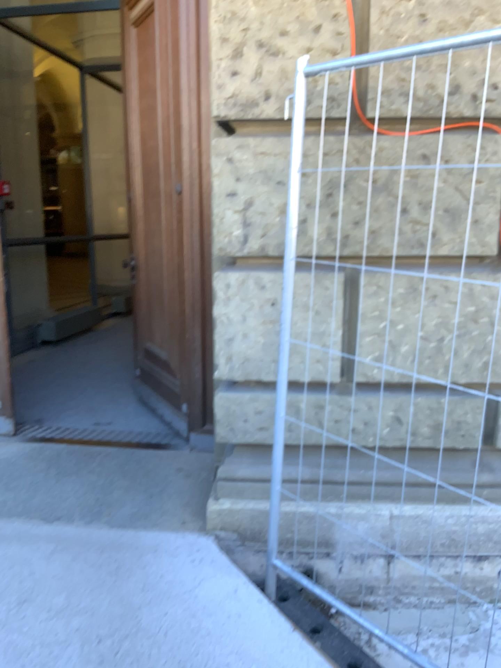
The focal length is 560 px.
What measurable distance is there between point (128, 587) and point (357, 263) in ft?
4.90

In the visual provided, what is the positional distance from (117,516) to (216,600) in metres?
0.72

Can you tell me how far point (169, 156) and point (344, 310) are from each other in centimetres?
153

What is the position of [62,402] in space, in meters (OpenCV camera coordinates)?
(-1.42, 0.52, 4.22)

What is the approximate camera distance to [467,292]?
219 cm

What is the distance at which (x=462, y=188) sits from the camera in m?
2.12

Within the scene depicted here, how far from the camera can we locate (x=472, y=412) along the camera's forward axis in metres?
2.31

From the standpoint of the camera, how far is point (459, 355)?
7.38 feet

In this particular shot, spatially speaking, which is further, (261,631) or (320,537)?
(320,537)

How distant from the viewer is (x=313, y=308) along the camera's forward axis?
2.26m

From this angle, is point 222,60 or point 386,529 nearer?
point 222,60

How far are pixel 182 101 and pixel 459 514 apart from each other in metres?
2.36

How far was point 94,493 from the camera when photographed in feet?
8.98

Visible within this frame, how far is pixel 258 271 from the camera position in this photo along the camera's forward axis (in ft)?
7.34

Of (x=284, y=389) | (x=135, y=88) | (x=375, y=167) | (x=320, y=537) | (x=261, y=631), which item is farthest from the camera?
(x=135, y=88)

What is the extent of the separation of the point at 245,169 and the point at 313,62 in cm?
45

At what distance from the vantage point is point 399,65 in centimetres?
206

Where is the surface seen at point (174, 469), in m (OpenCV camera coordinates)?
(-0.40, 0.72, 2.96)

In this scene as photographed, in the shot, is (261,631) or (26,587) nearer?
(261,631)

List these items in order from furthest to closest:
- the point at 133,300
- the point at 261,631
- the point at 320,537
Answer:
the point at 133,300 → the point at 320,537 → the point at 261,631

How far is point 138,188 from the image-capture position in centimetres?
377

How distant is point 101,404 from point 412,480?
99.8 inches

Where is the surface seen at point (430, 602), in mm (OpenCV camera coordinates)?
(740, 1120, 2326)
